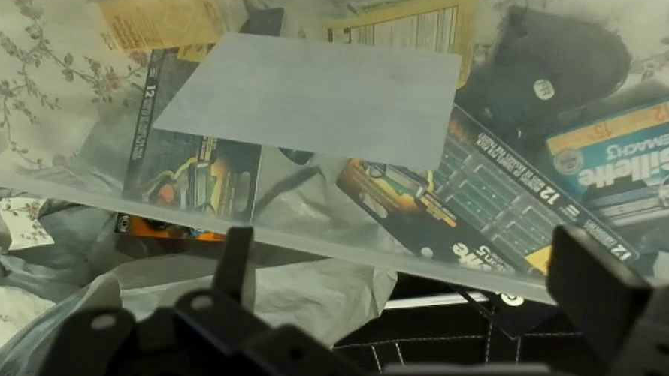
The spot at [648, 195] is at a depth of 40.5 cm.
The spot at [349, 194] lies at roughly 49.2 cm from the camera.
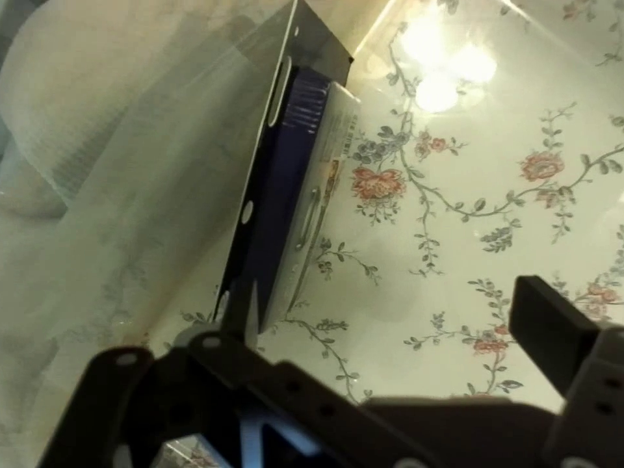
The spot at [238, 338] is at a depth of 12.2 cm.
The spot at [535, 43] lies at roughly 32.1 cm from the camera.
